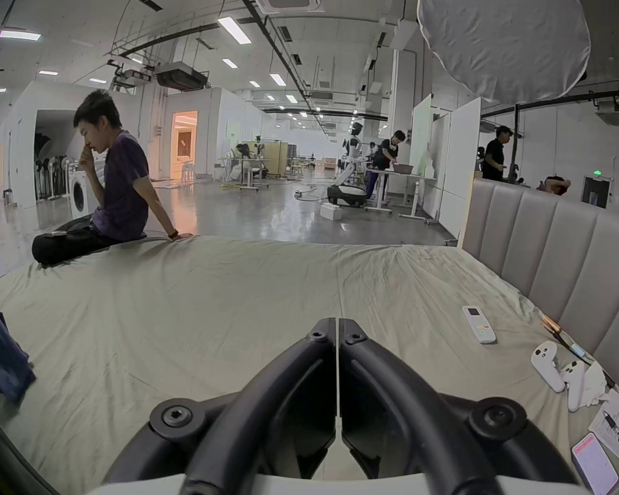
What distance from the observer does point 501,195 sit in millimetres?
663

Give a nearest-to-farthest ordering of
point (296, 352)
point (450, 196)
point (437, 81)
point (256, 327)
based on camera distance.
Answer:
point (296, 352) → point (256, 327) → point (450, 196) → point (437, 81)

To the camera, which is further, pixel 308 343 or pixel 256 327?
pixel 256 327

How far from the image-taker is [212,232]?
267.7 centimetres

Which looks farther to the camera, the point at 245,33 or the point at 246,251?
the point at 245,33

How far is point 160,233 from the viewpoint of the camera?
3.302ft

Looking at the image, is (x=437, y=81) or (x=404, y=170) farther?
(x=437, y=81)

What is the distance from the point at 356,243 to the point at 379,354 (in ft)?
8.053

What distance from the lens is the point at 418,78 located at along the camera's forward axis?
4.143m

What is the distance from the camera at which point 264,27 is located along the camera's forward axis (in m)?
3.251

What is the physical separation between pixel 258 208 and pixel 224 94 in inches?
162.66

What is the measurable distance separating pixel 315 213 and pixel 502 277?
3.107 meters

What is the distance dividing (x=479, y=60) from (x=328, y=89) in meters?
6.348

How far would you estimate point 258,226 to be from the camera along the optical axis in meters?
2.932

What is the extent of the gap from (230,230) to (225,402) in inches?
111.65

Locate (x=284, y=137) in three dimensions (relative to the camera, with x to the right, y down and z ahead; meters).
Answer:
(-0.759, -3.005, 5.888)

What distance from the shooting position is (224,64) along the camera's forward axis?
506.1 centimetres

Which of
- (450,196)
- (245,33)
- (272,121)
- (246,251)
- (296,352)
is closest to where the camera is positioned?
(296,352)

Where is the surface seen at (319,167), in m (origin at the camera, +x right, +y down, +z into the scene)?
(0.232, -2.103, 5.850)

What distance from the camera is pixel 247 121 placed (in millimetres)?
5881

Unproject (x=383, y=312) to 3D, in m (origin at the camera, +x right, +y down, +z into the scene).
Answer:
(0.183, 0.168, 0.558)

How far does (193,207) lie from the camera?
3705mm

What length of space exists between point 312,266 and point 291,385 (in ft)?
2.378
